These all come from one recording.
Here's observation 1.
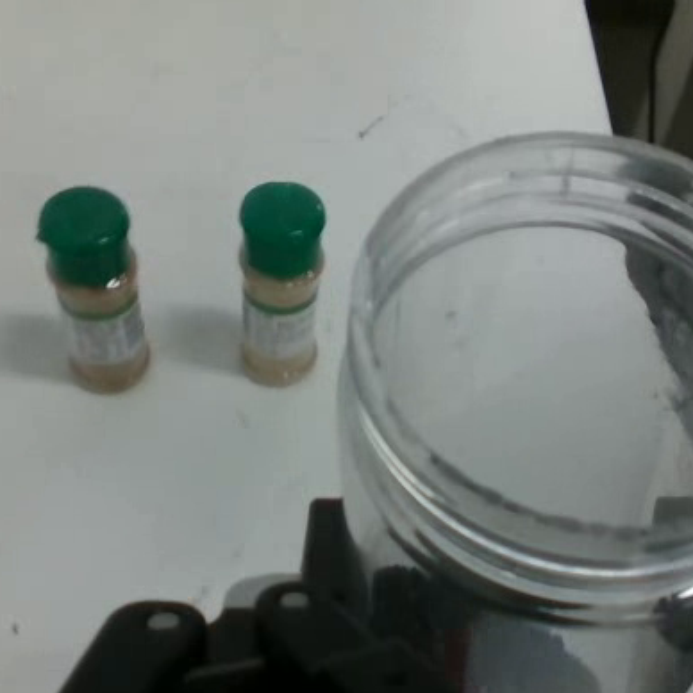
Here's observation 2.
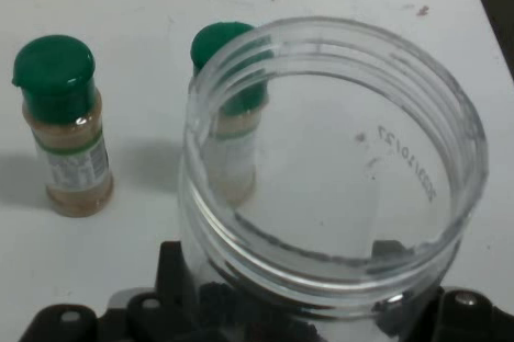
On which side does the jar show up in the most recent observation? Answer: left
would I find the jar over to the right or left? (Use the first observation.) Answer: left
